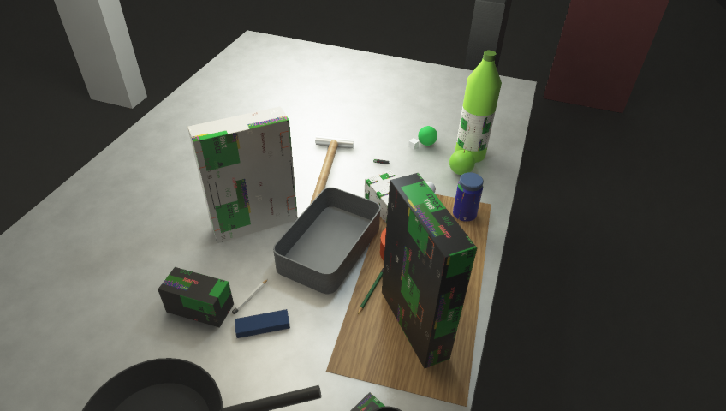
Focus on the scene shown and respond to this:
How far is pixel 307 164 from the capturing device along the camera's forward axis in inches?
57.71

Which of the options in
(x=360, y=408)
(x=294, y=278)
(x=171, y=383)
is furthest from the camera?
(x=294, y=278)

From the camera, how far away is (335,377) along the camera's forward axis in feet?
3.253

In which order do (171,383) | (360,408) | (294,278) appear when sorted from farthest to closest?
(294,278)
(171,383)
(360,408)

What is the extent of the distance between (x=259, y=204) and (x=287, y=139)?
0.581ft

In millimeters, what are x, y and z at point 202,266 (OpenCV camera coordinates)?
(-361, 138, 1185)

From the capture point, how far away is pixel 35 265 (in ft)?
3.864

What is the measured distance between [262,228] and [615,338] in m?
1.308

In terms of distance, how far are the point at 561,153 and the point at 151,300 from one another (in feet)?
6.938

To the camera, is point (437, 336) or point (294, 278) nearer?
point (437, 336)

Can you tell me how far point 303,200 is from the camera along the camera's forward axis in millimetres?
1355

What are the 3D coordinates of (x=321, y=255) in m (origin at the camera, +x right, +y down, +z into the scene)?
(-0.096, 0.115, 1.211)

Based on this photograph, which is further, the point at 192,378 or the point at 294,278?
the point at 294,278

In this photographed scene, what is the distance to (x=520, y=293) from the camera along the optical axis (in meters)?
1.955

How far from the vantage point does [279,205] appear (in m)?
1.246

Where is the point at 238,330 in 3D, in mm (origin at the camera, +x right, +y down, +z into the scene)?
(-246, 248, 1041)

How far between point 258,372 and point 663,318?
1.559 m

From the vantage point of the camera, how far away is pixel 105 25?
2.504m

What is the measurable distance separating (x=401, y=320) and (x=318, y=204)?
0.373m

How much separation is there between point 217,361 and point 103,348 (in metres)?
0.229

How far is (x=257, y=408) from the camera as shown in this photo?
34.99 inches

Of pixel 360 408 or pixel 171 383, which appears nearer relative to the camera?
pixel 360 408

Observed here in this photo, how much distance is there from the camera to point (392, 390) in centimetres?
97.5
